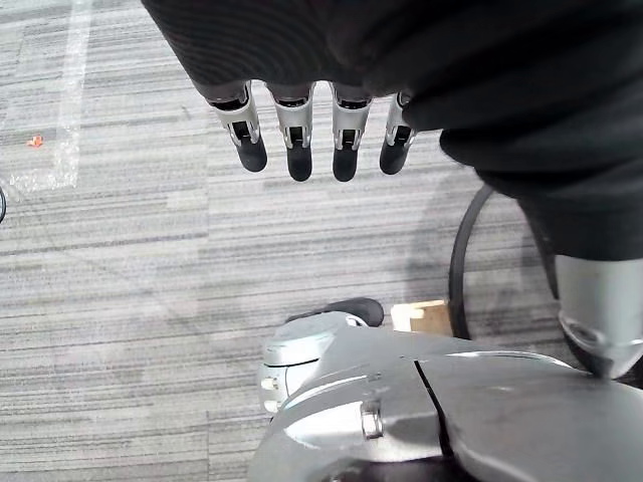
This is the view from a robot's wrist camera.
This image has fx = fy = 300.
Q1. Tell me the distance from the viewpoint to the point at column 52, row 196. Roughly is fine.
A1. 638 mm

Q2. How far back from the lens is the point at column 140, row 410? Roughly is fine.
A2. 544 mm

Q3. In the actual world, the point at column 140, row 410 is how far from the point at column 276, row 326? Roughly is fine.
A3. 280 mm

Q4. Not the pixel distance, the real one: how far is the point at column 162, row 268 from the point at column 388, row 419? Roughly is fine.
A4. 605 mm

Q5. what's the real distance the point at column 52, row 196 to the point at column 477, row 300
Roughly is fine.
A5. 885 mm

